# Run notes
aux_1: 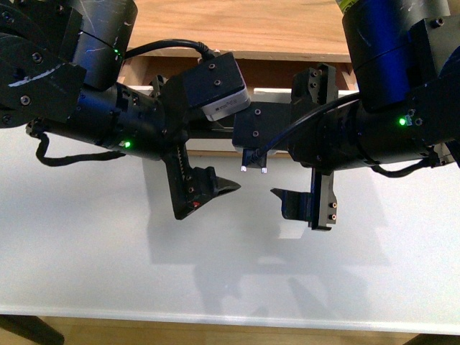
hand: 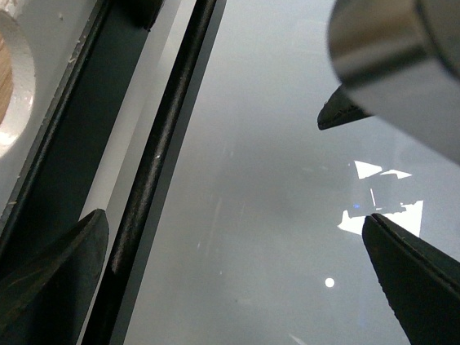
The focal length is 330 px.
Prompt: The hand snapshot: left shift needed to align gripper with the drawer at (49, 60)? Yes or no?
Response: Yes.

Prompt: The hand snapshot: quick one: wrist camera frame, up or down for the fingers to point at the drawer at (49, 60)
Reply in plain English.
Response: Shift up, then it points at the drawer at (49, 60).

